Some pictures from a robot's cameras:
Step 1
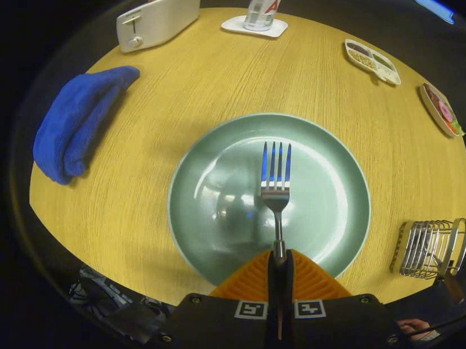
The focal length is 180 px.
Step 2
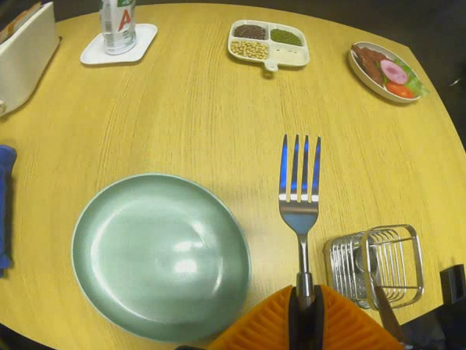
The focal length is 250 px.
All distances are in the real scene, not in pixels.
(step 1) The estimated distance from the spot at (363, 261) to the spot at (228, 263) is 7 inches.
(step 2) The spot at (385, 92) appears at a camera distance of 17 inches.
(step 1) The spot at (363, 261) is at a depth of 6 inches.
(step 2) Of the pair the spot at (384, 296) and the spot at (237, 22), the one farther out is the spot at (237, 22).
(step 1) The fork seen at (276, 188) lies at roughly 5 inches from the camera.
